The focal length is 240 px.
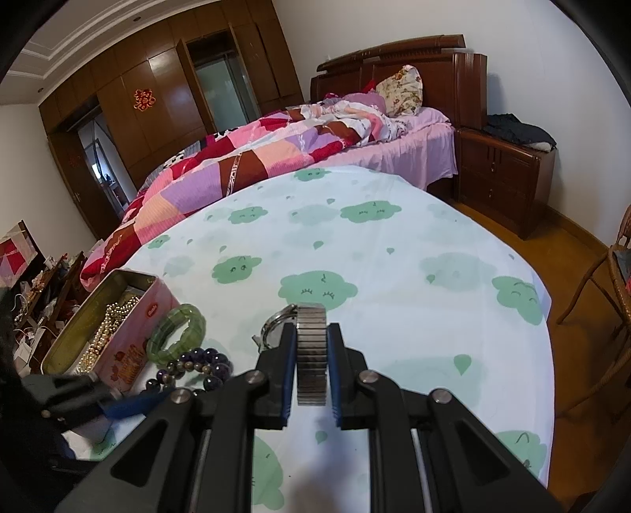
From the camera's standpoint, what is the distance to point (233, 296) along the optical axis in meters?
0.235

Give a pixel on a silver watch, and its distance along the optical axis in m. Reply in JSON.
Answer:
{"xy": [311, 347], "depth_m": 0.109}

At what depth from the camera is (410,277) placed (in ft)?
0.609

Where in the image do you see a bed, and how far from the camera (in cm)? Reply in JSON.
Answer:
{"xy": [296, 145], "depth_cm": 94.2}

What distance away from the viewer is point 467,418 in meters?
0.051

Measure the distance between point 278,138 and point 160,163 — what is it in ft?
8.282

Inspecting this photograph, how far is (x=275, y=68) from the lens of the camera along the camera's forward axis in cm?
244.9

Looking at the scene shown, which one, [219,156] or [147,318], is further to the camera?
[219,156]

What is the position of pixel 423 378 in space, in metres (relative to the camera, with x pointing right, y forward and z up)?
(0.070, 0.124, -0.066)

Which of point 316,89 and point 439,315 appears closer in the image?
point 439,315

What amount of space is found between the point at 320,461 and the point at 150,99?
140.53 inches

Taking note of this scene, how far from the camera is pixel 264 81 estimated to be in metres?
2.482

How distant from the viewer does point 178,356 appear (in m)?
0.181

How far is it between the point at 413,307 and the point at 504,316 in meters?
0.072

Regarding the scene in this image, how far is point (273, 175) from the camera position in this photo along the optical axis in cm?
88.0

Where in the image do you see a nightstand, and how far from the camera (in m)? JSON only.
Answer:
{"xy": [504, 185], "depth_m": 0.855}

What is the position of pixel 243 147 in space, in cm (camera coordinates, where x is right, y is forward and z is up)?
(-30.3, 99.8, 56.6)

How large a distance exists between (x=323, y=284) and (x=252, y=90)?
334.2cm

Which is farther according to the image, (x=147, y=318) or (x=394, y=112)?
(x=394, y=112)

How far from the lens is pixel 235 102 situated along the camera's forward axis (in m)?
3.121

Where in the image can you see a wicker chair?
(615, 284)

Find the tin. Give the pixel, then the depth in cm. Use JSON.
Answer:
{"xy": [118, 339], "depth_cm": 16.8}
